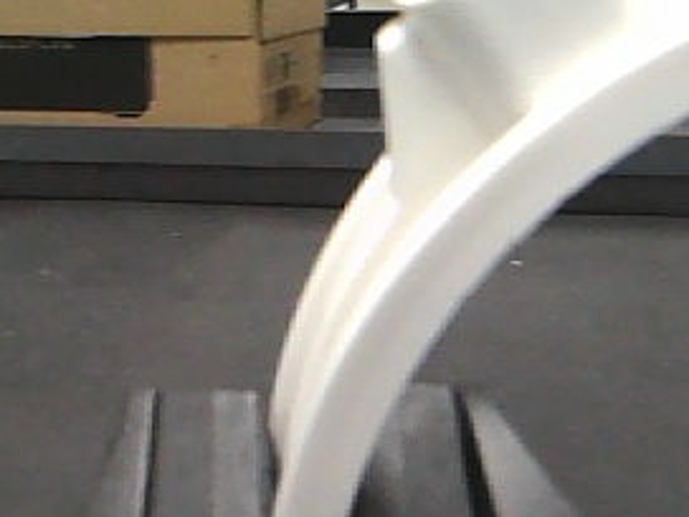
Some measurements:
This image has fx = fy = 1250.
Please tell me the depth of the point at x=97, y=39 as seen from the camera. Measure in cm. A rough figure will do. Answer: 115
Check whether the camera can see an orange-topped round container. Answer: no
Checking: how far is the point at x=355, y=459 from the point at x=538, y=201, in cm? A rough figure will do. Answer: 2
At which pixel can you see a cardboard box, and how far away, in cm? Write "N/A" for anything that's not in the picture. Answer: x=64, y=39, 116 centimetres
